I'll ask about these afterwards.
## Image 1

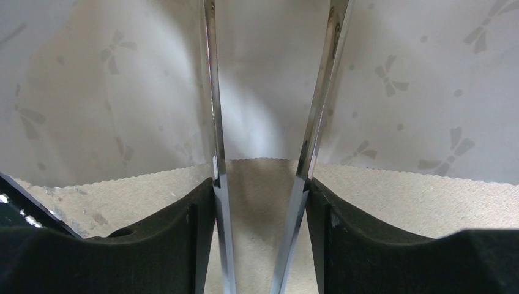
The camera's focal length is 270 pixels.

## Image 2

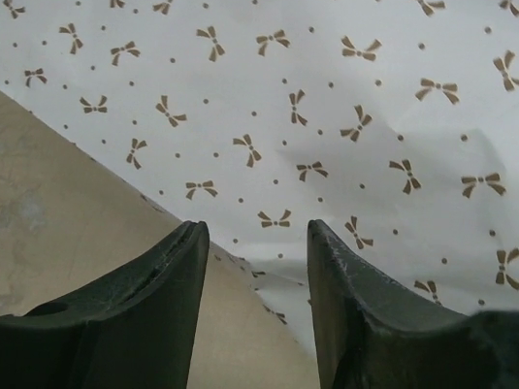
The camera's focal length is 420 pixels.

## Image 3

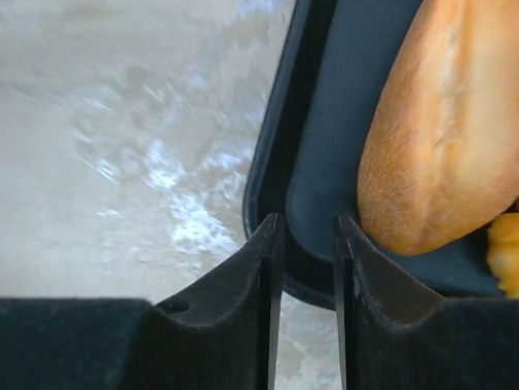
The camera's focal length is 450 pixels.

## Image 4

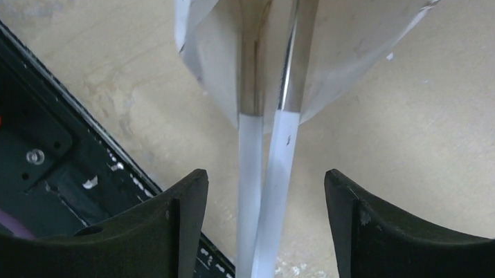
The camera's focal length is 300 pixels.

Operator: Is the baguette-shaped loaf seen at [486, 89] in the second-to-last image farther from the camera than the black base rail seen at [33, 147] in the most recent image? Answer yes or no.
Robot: no
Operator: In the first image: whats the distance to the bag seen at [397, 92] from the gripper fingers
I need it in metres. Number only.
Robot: 0.083
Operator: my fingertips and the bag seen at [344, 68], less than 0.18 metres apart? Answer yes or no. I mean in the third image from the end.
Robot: yes
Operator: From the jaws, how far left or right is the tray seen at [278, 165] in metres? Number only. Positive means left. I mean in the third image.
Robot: 0.014
